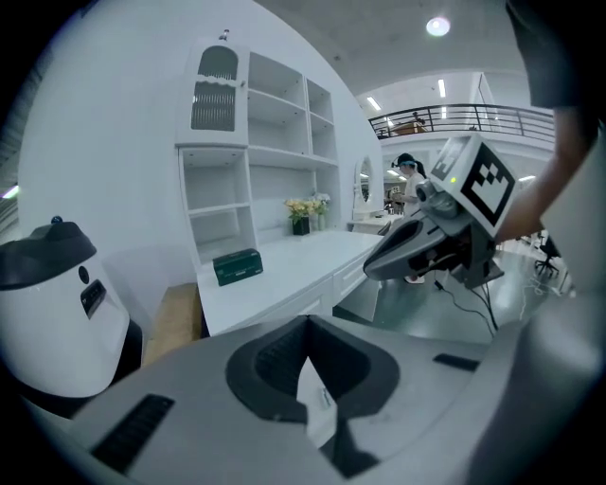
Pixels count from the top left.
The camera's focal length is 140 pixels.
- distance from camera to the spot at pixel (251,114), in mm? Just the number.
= 674
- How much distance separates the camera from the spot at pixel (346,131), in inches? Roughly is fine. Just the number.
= 54
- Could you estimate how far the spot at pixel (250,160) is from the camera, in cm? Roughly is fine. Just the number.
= 73
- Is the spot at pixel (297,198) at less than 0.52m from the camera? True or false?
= false
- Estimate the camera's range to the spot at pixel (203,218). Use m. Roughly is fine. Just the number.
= 0.67
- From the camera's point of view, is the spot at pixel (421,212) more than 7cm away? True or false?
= true
